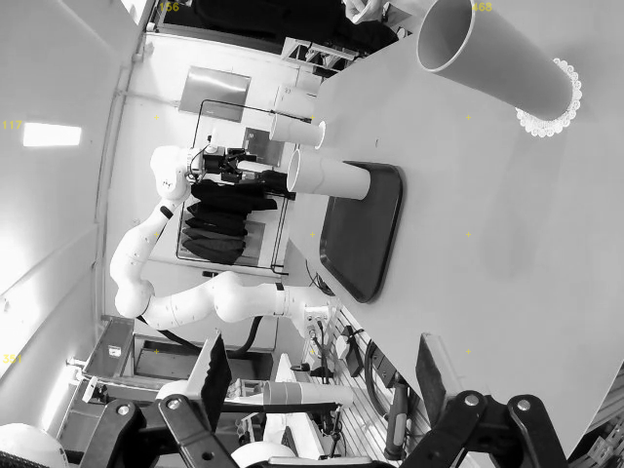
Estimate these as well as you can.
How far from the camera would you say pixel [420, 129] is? 561 millimetres
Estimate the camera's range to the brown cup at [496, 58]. 234 millimetres
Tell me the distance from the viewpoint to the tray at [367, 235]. 693 millimetres
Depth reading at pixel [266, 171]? 4292 millimetres
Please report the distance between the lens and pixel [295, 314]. 1161 millimetres
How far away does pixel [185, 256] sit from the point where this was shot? 4321 millimetres
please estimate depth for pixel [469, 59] 237 millimetres
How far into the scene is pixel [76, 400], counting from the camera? 2920 millimetres
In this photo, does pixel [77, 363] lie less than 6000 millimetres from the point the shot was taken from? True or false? True
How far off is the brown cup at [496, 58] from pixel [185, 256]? 4475 millimetres
